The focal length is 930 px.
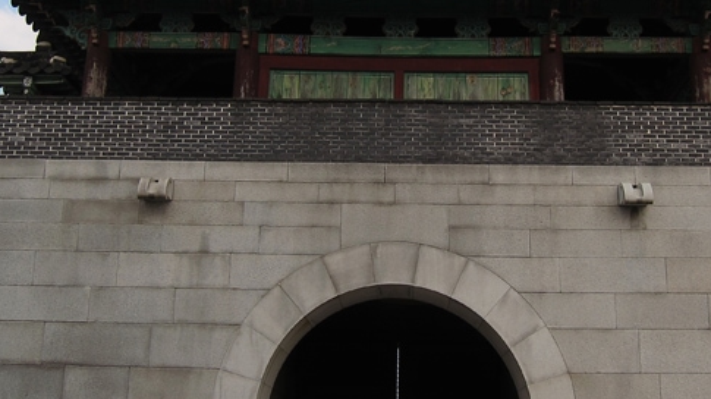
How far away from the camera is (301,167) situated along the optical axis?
961cm

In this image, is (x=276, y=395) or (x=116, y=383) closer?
(x=116, y=383)

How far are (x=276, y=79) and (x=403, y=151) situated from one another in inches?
88.1

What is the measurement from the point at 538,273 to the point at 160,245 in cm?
379

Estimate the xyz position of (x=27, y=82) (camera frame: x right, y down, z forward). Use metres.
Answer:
(-3.89, -1.38, 11.23)

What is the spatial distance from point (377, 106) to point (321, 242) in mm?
1756

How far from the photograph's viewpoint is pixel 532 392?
886 cm

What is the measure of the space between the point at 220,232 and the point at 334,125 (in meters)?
1.74

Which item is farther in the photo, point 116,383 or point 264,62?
point 264,62

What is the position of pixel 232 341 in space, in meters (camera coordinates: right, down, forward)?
(-1.19, 1.36, 9.13)

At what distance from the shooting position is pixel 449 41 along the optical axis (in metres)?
11.4

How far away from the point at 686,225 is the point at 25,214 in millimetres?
6711

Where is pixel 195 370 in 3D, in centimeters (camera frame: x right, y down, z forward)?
(-152, 163, 905)

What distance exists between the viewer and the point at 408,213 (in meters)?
9.43

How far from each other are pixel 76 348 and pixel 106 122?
2563mm

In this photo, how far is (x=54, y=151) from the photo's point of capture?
406 inches

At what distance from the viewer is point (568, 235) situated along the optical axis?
30.5 ft

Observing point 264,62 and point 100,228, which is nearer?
point 100,228

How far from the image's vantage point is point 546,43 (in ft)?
36.7

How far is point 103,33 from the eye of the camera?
11.6 metres

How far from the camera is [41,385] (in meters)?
9.14
